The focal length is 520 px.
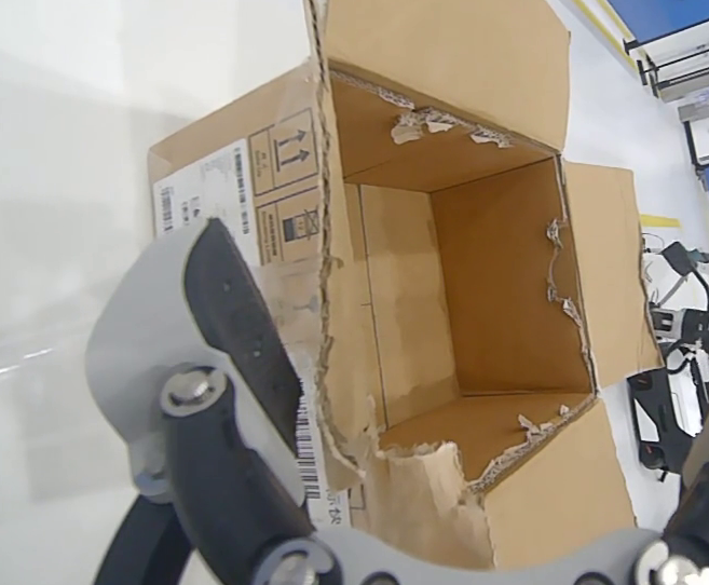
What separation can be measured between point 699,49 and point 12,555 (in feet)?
17.576

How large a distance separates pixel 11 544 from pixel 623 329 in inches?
18.85

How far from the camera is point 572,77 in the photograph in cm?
297.6

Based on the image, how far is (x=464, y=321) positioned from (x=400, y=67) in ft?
1.031

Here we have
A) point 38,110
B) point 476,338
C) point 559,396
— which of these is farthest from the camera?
point 476,338

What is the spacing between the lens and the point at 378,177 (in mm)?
470

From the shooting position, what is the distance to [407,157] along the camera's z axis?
0.410 meters

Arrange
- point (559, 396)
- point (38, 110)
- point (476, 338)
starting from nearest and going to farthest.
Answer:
point (38, 110), point (559, 396), point (476, 338)

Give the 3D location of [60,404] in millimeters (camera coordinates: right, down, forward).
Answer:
(-151, 57, 315)

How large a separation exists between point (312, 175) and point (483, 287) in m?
0.310

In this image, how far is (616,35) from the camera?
12.276 feet

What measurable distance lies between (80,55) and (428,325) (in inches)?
14.03

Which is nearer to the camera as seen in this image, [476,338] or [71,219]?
[71,219]

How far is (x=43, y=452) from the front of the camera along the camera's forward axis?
0.307 meters

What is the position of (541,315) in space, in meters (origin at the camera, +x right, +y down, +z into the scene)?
(0.175, 0.024, 0.472)

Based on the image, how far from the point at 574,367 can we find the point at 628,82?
444.3 cm

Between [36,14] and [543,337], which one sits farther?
[543,337]

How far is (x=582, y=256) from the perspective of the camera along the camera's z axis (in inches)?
17.94

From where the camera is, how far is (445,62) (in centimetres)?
30.3

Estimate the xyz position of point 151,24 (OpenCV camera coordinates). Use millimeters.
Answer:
(-139, -183, 372)

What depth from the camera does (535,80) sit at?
393 millimetres

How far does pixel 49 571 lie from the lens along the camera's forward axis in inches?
11.79

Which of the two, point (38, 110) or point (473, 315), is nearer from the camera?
point (38, 110)
